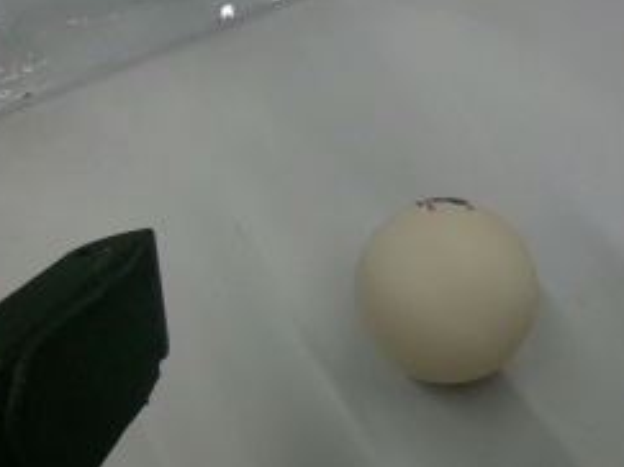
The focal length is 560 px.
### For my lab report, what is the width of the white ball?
Just about 1.4 inches.

